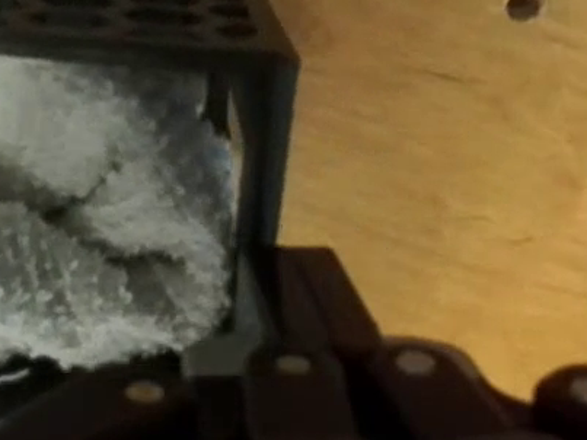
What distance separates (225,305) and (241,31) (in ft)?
0.156

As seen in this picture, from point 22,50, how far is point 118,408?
0.229 feet

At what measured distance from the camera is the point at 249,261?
6.61 inches

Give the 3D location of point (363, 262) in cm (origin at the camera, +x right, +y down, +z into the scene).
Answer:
(2.0, 1.3, 33.1)

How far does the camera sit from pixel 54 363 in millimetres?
191

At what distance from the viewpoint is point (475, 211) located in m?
0.329

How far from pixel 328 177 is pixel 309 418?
0.669 ft

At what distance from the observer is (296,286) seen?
15.4 centimetres

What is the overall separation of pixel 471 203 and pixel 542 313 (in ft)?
0.144

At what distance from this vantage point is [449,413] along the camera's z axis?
123 millimetres

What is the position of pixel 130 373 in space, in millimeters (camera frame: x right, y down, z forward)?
(-19, 17, 120)

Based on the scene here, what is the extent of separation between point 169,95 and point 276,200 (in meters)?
0.026

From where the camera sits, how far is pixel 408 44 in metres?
0.306

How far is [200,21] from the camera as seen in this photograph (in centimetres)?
18.3

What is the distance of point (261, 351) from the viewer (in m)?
0.133

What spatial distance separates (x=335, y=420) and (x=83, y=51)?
0.248ft

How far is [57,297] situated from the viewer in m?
0.184

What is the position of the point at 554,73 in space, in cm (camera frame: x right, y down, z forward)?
(7.1, -4.1, 31.5)
